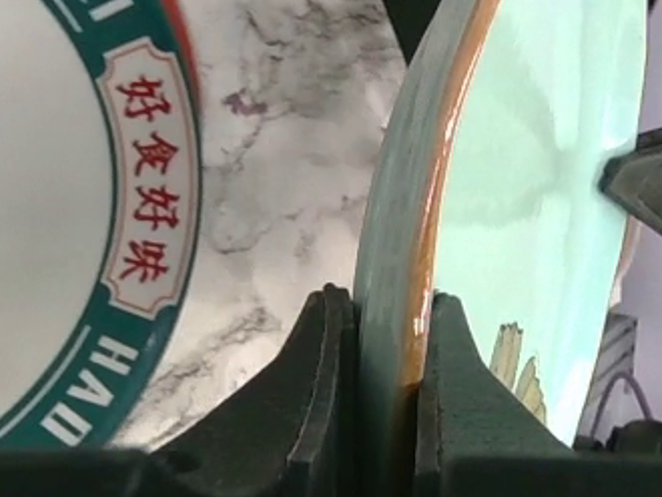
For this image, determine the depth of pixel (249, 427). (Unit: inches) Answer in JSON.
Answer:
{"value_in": 3.3}
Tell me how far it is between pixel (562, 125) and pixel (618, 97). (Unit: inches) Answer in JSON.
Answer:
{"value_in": 1.3}
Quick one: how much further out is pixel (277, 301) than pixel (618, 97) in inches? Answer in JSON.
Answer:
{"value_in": 4.8}
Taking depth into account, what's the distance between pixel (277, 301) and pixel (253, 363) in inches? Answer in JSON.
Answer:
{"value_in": 1.2}
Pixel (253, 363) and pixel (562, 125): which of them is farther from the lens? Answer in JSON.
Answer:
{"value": "pixel (253, 363)"}
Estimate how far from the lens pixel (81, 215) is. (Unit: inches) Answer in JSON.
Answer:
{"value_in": 10.0}
